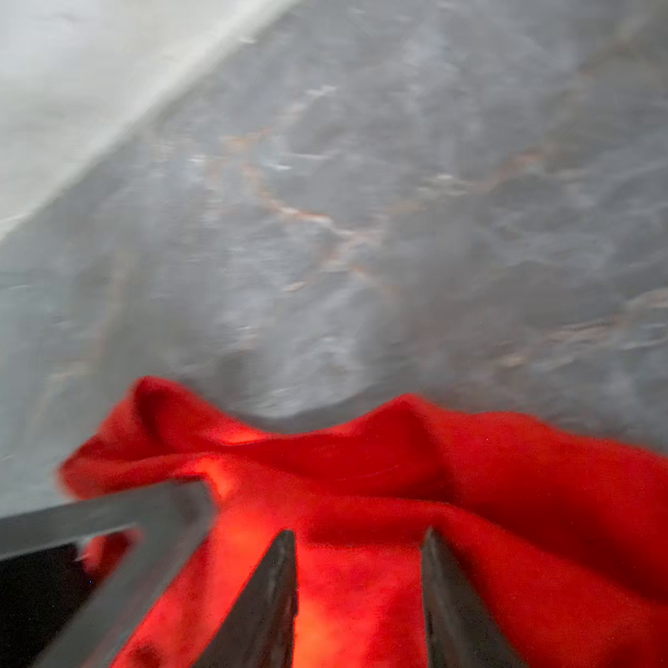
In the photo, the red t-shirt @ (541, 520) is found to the right of the gripper.
